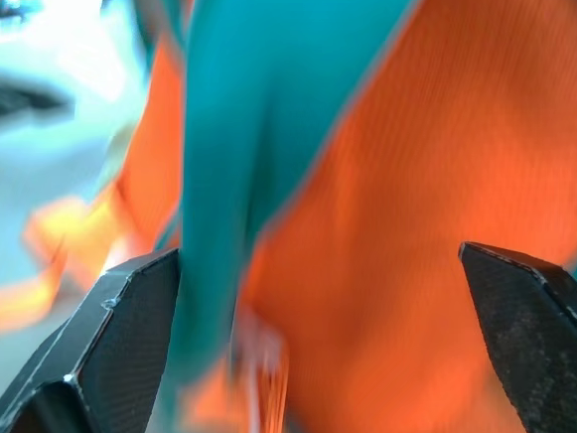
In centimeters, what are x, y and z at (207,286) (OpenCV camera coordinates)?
(-2.0, 1.7, 9.8)

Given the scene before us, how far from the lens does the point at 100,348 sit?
6.3 cm

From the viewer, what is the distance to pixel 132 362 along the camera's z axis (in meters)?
0.07

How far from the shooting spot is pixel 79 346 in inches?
2.39

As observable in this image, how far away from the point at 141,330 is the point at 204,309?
2.5cm

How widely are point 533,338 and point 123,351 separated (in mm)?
77

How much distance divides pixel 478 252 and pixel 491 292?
0.01 m

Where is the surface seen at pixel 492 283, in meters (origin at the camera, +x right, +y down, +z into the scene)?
(0.047, 0.015, 0.089)

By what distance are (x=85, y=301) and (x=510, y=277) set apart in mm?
84

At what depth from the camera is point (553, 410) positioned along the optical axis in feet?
0.23

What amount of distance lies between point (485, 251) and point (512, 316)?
0.02 meters

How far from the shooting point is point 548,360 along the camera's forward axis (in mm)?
71

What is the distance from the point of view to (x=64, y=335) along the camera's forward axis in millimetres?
63

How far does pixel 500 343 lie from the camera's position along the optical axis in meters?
0.09

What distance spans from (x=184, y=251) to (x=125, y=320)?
0.03 metres

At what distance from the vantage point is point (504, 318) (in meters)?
0.09

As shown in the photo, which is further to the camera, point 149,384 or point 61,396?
point 149,384

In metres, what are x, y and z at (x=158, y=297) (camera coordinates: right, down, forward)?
(-0.029, 0.018, 0.087)

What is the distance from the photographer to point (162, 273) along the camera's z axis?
88 mm
